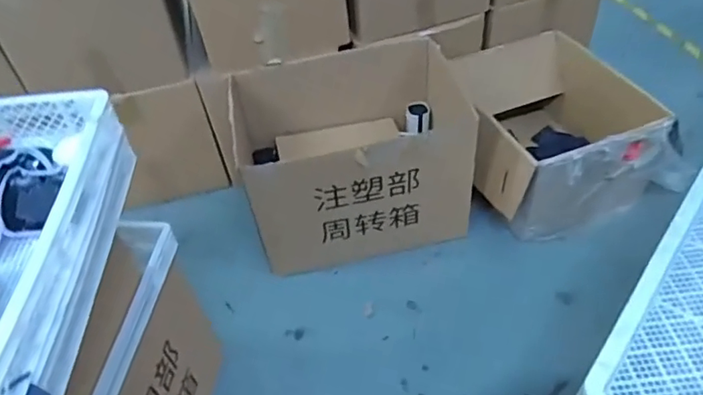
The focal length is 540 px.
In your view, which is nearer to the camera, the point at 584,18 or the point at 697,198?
the point at 697,198

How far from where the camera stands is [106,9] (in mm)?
1255

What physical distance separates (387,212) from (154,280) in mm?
601

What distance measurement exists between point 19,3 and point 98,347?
2.865 feet

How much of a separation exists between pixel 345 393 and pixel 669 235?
0.713m

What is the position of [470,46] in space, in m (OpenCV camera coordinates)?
(0.337, -0.428, 1.528)

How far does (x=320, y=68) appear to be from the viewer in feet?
4.770

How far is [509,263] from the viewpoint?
135.6cm

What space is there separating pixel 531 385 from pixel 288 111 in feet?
3.027

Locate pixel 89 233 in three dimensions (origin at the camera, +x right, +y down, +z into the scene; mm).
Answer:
(-277, 38, 561)

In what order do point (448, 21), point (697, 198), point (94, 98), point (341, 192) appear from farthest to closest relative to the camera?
point (448, 21) → point (341, 192) → point (697, 198) → point (94, 98)

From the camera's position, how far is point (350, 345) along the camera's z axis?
128.3 cm

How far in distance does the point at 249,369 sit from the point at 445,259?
55.1cm

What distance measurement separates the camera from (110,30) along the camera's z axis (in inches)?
50.77

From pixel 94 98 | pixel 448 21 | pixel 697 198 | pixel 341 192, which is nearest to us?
pixel 94 98

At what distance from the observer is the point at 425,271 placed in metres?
1.367

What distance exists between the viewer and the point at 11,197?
0.558m

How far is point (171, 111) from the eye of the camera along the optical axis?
1.442m

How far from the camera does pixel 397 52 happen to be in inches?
57.43

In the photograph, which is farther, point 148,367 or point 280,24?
point 280,24

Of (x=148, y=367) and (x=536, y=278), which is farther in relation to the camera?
(x=536, y=278)

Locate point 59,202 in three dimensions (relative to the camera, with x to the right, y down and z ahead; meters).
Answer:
(-0.282, 0.005, 0.513)

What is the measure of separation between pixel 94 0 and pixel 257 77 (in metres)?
0.415
